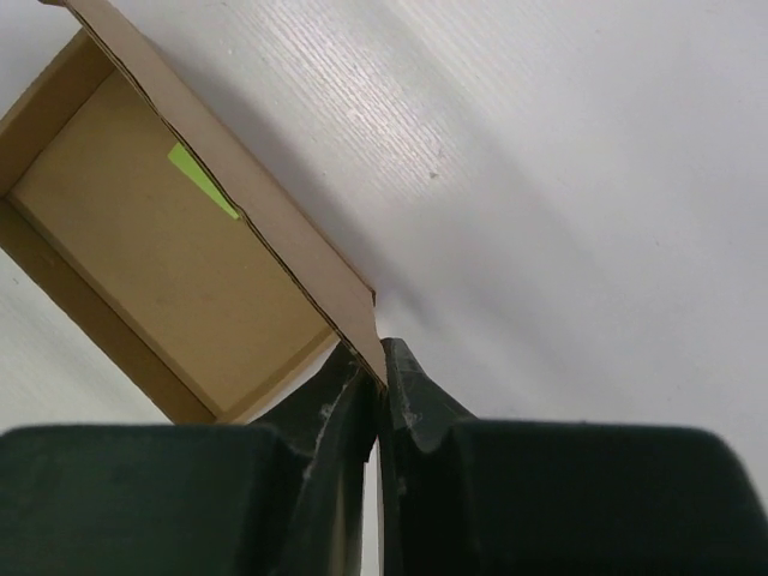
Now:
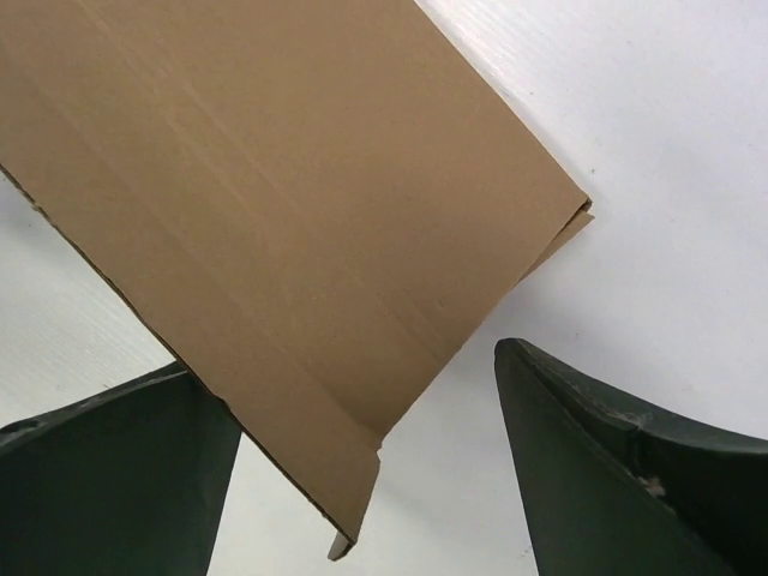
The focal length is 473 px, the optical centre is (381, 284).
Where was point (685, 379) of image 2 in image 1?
[482, 358]
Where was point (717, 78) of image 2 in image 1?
[541, 118]
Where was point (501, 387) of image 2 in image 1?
on the gripper
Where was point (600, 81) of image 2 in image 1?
[449, 101]
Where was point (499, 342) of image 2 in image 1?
on the gripper
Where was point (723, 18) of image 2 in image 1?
[551, 71]
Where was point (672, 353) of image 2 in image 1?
[474, 335]
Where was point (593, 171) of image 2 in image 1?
[433, 174]
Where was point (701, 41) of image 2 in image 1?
[533, 85]
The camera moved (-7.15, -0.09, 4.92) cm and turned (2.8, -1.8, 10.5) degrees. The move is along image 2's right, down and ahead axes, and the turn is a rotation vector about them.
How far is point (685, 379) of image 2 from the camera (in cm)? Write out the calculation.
Match in image 1: (482, 358)
Lens distortion: small
With the camera's turn undone = (482, 358) rotated by (-2.8, 1.8, -10.5) degrees = (513, 361)
Parallax in x = 513 - 685 = -172 px
Pixels from centre = 513 - 381 = 132 px
Depth = (focal length × move right - pixels from centre × move ahead) / parallax = (473 × (-7.15) - 132 × 4.92) / (-172) = (-3381.95 - 649.44) / (-172) = -4031.39 / (-172) = 23.4 cm
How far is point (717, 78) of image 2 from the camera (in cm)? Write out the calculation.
Match in image 1: (541, 118)
Lens distortion: small
With the camera's turn undone = (541, 118) rotated by (-2.8, 1.8, -10.5) degrees = (524, 115)
Parallax in x = 524 - 717 = -193 px
Pixels from centre = 524 - 381 = 143 px
Depth = (focal length × move right - pixels from centre × move ahead) / parallax = (473 × (-7.15) - 143 × 4.92) / (-193) = (-3381.95 - 703.56) / (-193) = -4085.51 / (-193) = 21.2 cm
